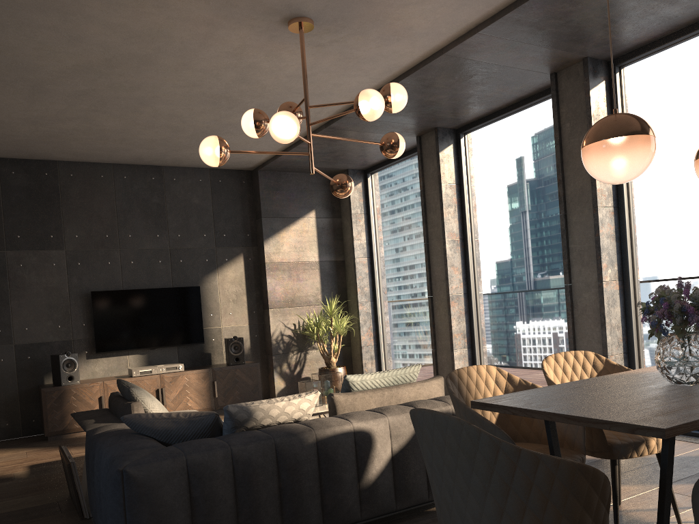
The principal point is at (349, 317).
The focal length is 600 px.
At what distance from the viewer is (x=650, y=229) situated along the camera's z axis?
4.78 metres

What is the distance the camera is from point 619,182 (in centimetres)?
208

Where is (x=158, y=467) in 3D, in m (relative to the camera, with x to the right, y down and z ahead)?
(-0.80, 0.63, 2.52)

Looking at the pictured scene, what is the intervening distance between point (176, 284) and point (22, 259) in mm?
1686

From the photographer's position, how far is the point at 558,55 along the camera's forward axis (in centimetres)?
475

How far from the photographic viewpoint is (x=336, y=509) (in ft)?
9.59

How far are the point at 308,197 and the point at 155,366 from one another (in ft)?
9.88

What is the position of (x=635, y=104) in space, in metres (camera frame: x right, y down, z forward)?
(2.29, -1.70, 4.81)

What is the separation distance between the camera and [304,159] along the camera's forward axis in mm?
7424

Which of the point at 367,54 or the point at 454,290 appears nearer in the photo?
the point at 367,54

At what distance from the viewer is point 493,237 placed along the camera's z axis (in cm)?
629

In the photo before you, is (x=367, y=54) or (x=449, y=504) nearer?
(x=449, y=504)

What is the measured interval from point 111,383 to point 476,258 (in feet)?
13.7

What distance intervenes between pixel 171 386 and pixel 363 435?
4405 mm

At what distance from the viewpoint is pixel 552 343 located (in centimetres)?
571

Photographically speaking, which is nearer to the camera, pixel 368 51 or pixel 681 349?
pixel 681 349

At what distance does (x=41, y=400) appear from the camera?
634 cm

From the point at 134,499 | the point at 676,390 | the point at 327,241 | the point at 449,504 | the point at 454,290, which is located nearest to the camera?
the point at 449,504

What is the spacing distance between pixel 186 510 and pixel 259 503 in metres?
0.33

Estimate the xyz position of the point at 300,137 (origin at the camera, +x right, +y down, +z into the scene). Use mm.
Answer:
(-315, -1143, 3833)

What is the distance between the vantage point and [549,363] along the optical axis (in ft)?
10.1

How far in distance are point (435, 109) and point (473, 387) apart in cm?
388

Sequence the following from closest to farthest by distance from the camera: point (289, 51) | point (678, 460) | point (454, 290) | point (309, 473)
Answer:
point (309, 473)
point (678, 460)
point (289, 51)
point (454, 290)
